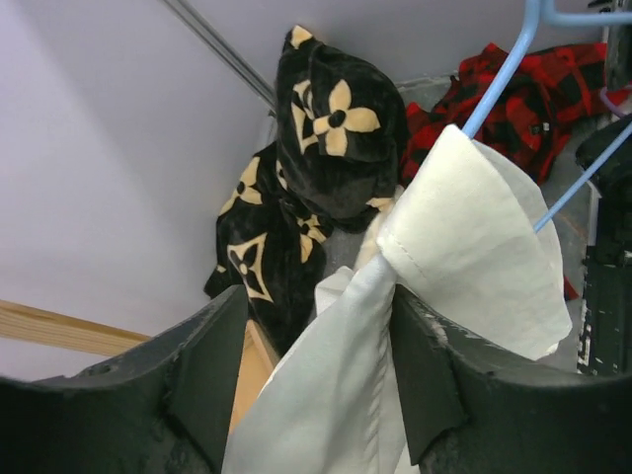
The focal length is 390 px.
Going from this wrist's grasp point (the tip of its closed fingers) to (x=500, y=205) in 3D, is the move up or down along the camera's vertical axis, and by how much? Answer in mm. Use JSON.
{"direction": "up", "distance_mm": 28}

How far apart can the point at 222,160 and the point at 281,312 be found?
0.40 m

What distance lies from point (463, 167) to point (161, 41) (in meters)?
0.86

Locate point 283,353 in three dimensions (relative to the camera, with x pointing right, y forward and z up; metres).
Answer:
(-0.071, 0.720, -0.218)

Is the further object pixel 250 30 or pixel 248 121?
pixel 248 121

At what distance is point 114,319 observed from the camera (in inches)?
28.26

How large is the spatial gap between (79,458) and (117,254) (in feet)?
2.48

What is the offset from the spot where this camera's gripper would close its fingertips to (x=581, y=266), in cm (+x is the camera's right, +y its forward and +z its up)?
(36.1, 37.8, -2.2)

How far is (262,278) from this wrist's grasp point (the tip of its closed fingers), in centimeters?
60.9

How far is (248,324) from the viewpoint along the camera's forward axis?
0.75m

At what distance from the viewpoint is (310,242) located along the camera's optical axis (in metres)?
0.77

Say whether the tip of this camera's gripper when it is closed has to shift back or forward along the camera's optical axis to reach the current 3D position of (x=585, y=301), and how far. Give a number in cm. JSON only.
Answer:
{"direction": "forward", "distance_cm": 36.0}

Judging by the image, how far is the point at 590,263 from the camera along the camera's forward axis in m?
0.52

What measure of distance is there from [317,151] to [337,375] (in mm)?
622

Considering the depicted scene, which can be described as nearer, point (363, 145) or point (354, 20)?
point (363, 145)

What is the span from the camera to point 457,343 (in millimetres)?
85

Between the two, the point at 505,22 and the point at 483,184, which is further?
the point at 505,22

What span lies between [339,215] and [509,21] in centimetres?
46.0

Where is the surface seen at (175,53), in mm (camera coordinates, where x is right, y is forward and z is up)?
(-311, 811, 387)

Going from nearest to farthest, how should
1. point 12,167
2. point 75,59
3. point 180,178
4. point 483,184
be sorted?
1. point 483,184
2. point 12,167
3. point 75,59
4. point 180,178

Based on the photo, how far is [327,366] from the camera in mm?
115

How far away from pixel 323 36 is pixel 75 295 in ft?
2.29

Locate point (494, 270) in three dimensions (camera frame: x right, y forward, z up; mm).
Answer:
(54, 120, -11)

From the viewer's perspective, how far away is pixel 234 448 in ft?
0.38

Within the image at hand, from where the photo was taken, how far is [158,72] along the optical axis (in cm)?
78.2

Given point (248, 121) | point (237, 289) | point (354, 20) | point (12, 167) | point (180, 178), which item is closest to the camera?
point (237, 289)

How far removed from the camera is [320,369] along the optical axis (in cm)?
11.5
